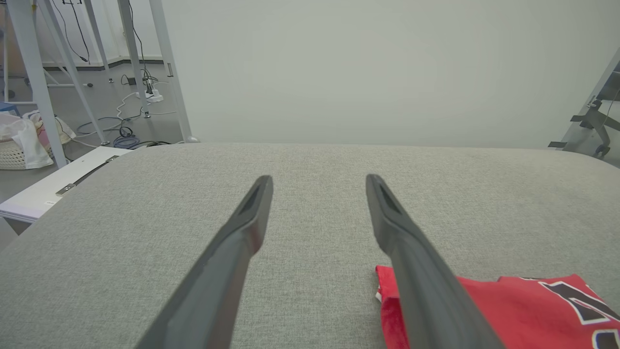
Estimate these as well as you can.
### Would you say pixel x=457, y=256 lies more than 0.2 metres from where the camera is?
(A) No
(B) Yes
(B)

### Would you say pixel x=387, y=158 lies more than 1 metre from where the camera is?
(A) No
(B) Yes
(A)

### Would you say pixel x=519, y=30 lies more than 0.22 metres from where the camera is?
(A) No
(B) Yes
(B)

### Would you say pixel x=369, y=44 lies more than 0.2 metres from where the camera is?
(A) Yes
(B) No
(A)

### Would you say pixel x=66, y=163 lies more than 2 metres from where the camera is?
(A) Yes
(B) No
(B)

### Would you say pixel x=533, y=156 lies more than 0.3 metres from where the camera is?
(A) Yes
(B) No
(A)

